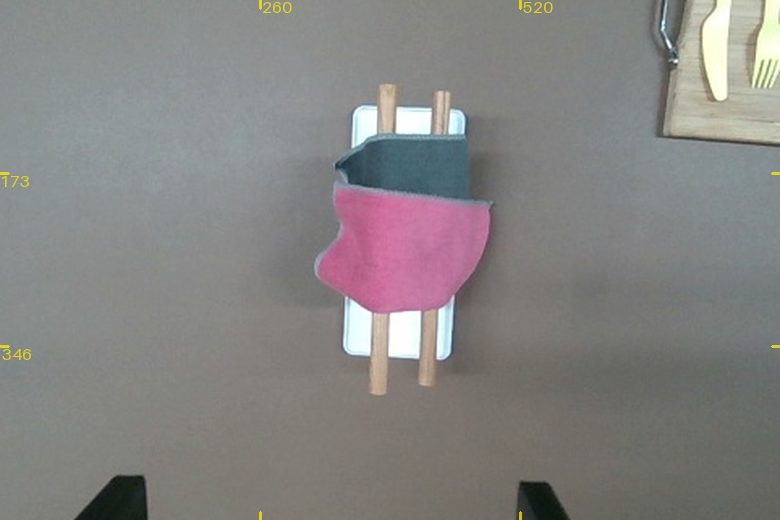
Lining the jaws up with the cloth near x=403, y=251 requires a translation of 34 mm to the right and 55 mm up.
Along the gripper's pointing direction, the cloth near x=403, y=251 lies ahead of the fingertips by 329 mm.
